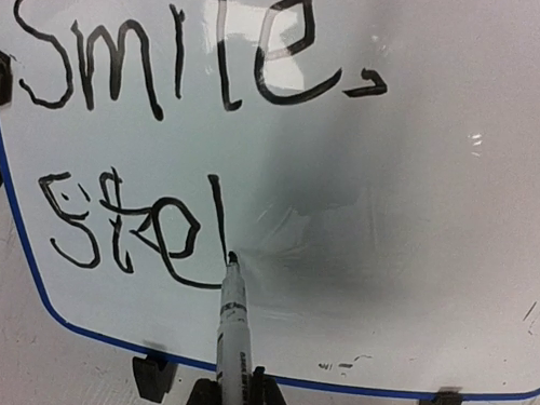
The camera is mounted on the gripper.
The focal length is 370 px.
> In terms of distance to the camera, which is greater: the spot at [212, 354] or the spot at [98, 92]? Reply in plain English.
My answer is the spot at [212, 354].
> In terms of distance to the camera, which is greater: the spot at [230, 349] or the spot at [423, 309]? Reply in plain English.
My answer is the spot at [423, 309].
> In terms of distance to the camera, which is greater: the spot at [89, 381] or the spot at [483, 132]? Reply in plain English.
My answer is the spot at [89, 381].
